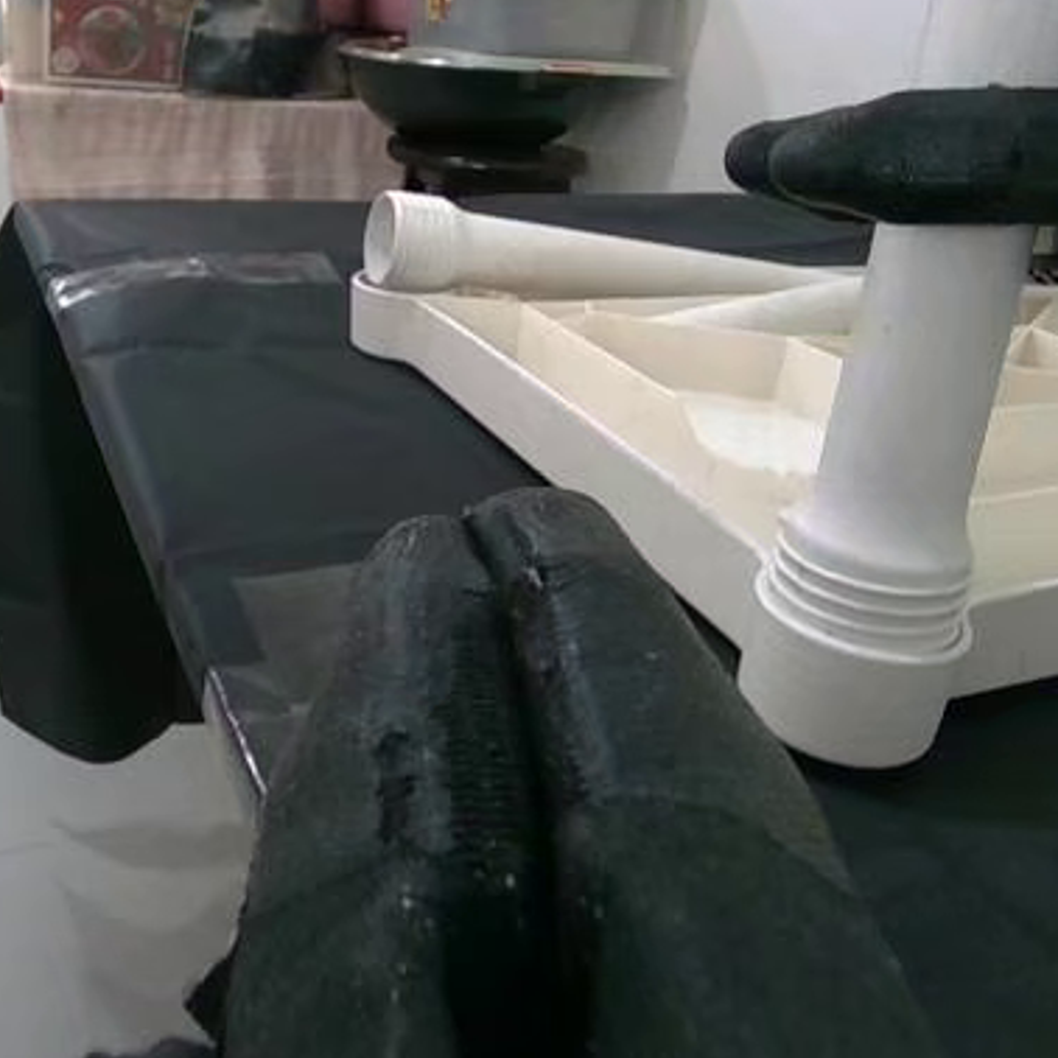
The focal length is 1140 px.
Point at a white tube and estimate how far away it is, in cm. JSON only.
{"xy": [426, 244], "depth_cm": 55.1}
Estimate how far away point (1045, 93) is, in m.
0.231
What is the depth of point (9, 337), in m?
0.883
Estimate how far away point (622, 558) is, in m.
0.086
